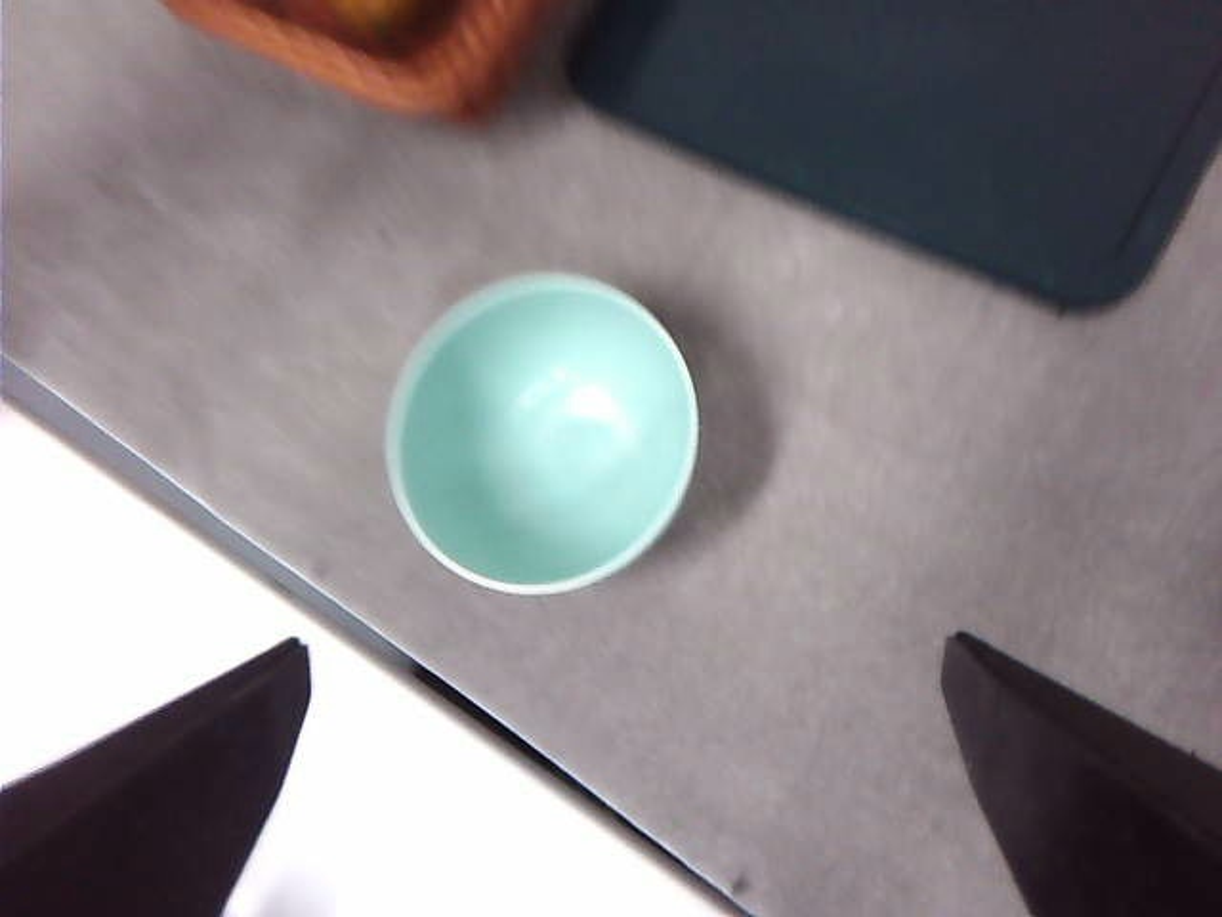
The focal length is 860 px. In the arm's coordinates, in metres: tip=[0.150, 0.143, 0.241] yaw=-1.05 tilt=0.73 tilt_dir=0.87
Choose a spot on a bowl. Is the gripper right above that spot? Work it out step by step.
Bowl: at (545, 425)
Spot straight below the gripper: (792, 705)
Gap right in the picture ≈ -0.097 m
Gap up in the picture ≈ 0.113 m
Picture right, in the arm's axes = (cos(yaw), sin(yaw)) = (cos(-1.05), sin(-1.05)) = (0.498, -0.867)
Picture up, in the arm's axes = (-sin(yaw), cos(yaw)) = (0.867, 0.498)
Move = gap right × picture right + gap up × picture up = -0.097 × (0.498, -0.867) + 0.113 × (0.867, 0.498) = (0.050, 0.140) m
Goal = tip + move = (0.150, 0.143) + (0.050, 0.140) = (0.200, 0.283) m
Length of the move = √(0.050² + 0.140²) = 0.149 m
Lined up (within 0.02 m)? 0.149 ≥ 0.02, so no
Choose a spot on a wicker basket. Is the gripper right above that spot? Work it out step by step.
Wicker basket: at (455, 75)
Spot straight below the gripper: (792, 705)
Gap right in the picture ≈ -0.117 m
Gap up in the picture ≈ 0.245 m
Picture right, in the arm's axes = (cos(yaw), sin(yaw)) = (cos(-1.05), sin(-1.05)) = (0.498, -0.867)
Picture up, in the arm's axes = (-sin(yaw), cos(yaw)) = (0.867, 0.498)
Move = gap right × picture right + gap up × picture up = -0.117 × (0.498, -0.867) + 0.245 × (0.867, 0.498) = (0.154, 0.223) m
Goal = tip + move = (0.150, 0.143) + (0.154, 0.223) = (0.304, 0.366) m
Length of the move = √(0.154² + 0.223²) = 0.271 m
Lined up (within 0.02 m)? 0.271 ≥ 0.02, so no
